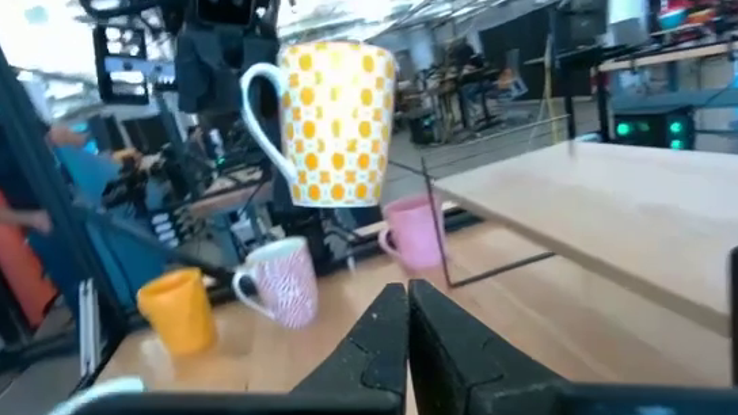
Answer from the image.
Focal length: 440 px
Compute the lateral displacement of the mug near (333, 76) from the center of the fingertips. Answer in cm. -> 2.8 centimetres to the left
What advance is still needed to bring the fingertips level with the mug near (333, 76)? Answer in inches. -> 7.9 inches
